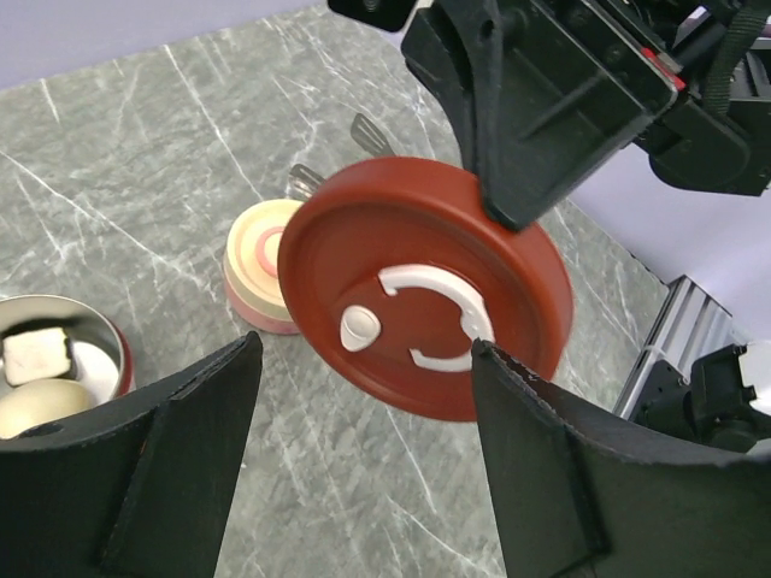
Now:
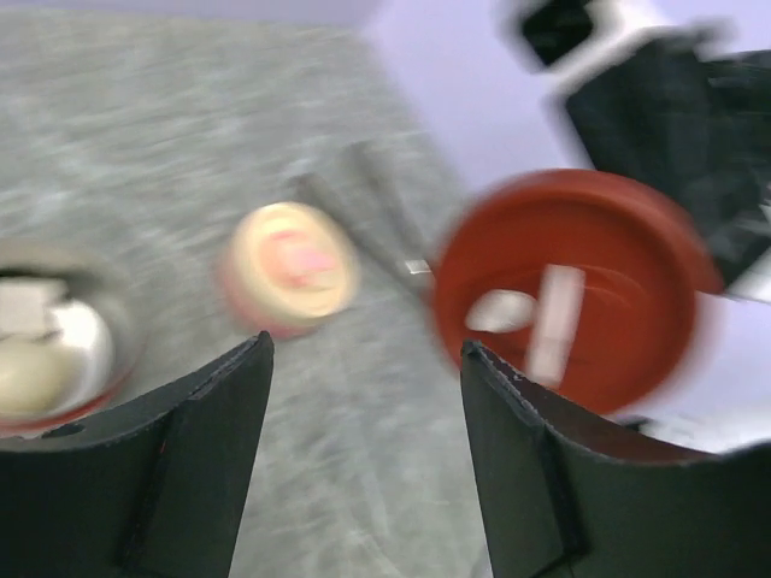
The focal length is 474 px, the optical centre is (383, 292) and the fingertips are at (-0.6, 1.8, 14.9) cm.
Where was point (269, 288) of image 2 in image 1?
[261, 288]
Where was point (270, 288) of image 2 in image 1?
[262, 288]
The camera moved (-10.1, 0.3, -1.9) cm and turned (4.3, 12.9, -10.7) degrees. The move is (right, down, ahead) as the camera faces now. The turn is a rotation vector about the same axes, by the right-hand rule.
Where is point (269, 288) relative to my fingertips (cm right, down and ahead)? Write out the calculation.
Match in image 1: (261, 288)
Lens distortion: small
With the camera's turn undone = (261, 288) rotated by (-4.3, -12.9, 10.7) degrees = (138, 290)
Disparity in x = 138 − 269 = -131 px
Pixels from centre = 138 − 383 = -245 px
Depth = (focal length × move right − pixels from centre × move ahead) ÷ disparity = (474 × (-10.1) − (-245) × (-1.9)) ÷ (-131) = (-4787.4 − 465.5) ÷ (-131) = -5252.9 ÷ (-131) = 40.1 cm
Right of the camera = (x − centre x) × depth ÷ focal length = (269 − 383) × 40.1 ÷ 474 = -9.6 cm
Down from the camera = (y − centre y) × depth ÷ focal length = (288 − 292) × 40.1 ÷ 474 = -0.3 cm
Offset = (right, down, depth) − fingertips = (-9.6, -0.3, 40.1) − (-0.6, 1.8, 14.9) = (-9.0, -2.1, 25.2) cm
Between the fingers? no
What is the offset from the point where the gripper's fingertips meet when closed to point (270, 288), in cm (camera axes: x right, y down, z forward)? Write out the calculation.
Match in image 1: (262, 288)
Lens distortion: small
With the camera's turn undone = (262, 288) rotated by (-4.3, -12.9, 10.7) degrees = (139, 290)
Disparity in x = 139 − 270 = -131 px
Pixels from centre = 139 − 383 = -244 px
Depth = (focal length × move right − pixels from centre × move ahead) ÷ disparity = (474 × (-10.1) − (-244) × (-1.9)) ÷ (-131) = (-4787.4 − 463.6) ÷ (-131) = -5251 ÷ (-131) = 40.1 cm
Right of the camera = (x − centre x) × depth ÷ focal length = (270 − 383) × 40.1 ÷ 474 = -9.6 cm
Down from the camera = (y − centre y) × depth ÷ focal length = (288 − 292) × 40.1 ÷ 474 = -0.3 cm
Offset = (right, down, depth) − fingertips = (-9.6, -0.3, 40.1) − (-0.6, 1.8, 14.9) = (-9.0, -2.1, 25.2) cm
Between the fingers? no
